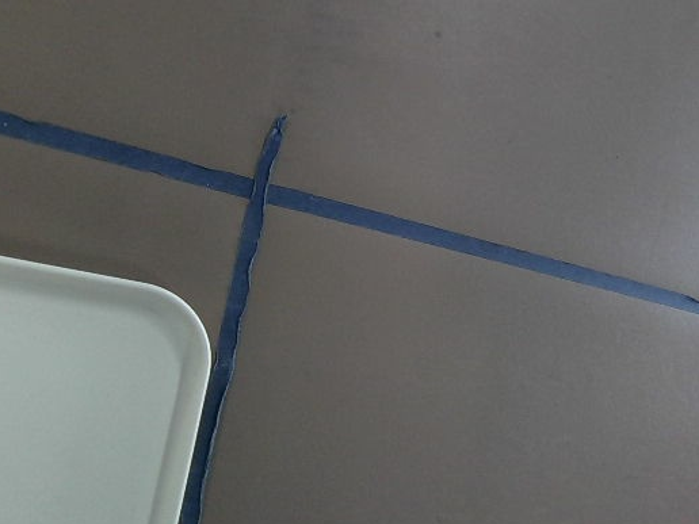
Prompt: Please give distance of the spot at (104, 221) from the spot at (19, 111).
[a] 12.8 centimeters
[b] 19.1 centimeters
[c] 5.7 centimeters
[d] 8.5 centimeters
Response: c

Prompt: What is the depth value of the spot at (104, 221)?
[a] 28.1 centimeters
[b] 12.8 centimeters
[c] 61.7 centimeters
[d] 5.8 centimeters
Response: a

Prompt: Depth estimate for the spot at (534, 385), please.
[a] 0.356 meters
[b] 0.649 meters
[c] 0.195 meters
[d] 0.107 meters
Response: a

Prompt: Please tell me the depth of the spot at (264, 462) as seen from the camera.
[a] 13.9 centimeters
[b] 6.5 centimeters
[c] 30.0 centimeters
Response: c

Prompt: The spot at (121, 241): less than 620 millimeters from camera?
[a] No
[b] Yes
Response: b

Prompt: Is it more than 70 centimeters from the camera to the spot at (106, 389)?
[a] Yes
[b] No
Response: b

